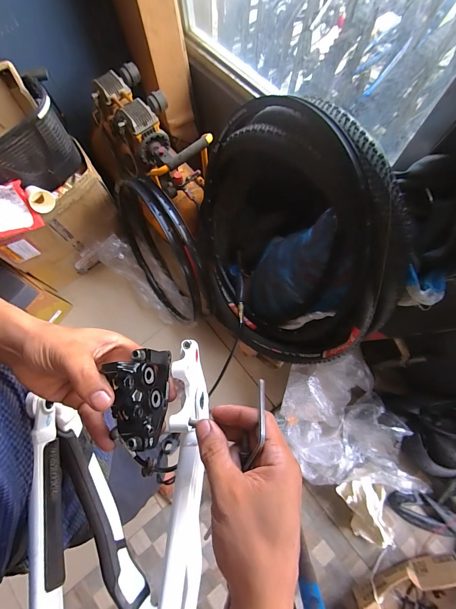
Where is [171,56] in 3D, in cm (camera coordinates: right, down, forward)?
(-19.8, -86.7, 102.1)

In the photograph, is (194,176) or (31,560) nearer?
(31,560)

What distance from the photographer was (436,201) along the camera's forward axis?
64.8 centimetres

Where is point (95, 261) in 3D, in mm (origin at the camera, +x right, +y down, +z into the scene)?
(-618, -201, 1362)

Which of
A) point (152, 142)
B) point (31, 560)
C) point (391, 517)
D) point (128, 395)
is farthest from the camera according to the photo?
point (391, 517)

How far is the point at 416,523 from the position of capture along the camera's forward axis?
1.093 m

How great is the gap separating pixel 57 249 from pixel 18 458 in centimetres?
104.0

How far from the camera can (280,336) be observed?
903mm

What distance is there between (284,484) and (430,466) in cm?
117.8

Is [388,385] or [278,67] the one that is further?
[278,67]

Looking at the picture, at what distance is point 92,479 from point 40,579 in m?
0.101

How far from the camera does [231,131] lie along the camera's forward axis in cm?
79.9

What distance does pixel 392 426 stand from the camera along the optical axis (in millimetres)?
1025

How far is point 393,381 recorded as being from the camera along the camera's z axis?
1226mm

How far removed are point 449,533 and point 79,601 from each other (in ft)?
4.614

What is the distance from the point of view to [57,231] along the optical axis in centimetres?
107.2

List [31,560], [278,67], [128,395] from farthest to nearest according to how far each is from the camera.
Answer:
1. [278,67]
2. [31,560]
3. [128,395]

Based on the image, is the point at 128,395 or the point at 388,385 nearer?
the point at 128,395

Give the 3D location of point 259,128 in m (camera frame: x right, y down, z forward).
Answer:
(0.079, -0.437, 0.728)

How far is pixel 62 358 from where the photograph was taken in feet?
0.797

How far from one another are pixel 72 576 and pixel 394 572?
117.2cm

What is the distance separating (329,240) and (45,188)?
2.971 ft

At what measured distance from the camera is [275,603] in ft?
0.584
